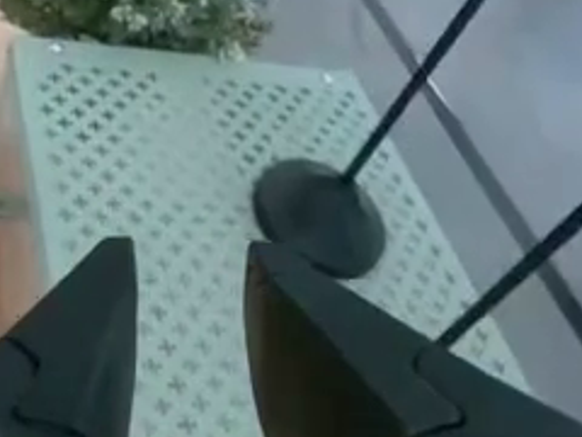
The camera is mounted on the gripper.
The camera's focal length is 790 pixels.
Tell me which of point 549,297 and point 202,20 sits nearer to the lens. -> point 202,20
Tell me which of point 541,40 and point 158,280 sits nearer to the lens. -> point 158,280
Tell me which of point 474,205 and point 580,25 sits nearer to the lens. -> point 474,205
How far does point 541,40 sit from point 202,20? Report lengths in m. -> 2.78
